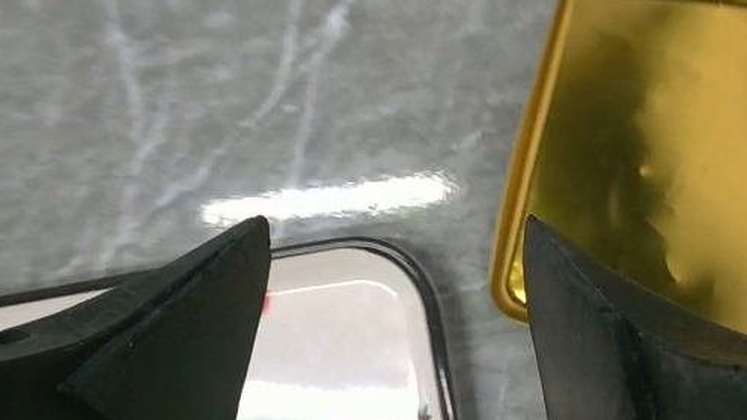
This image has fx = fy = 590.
Straight-line range from the fingertips to the gold tin at pixel [701, 137]: nineteen centimetres.
